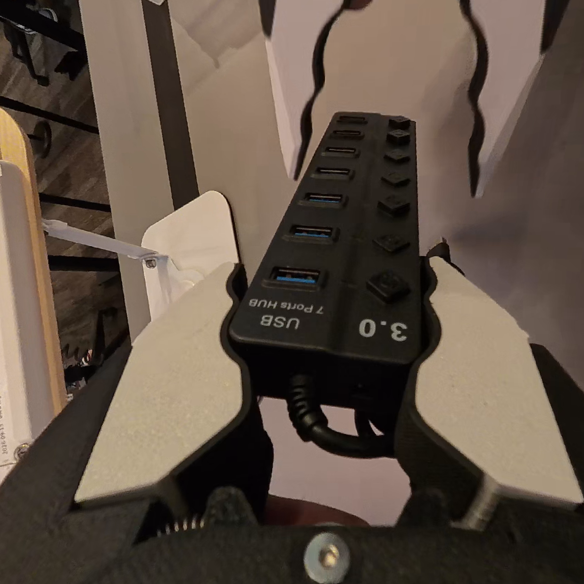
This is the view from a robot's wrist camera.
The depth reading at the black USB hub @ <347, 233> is 11.8 cm.
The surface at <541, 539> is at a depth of 5.0 cm.
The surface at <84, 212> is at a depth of 244.2 cm.
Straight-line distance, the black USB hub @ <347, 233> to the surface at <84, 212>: 267.4 cm.
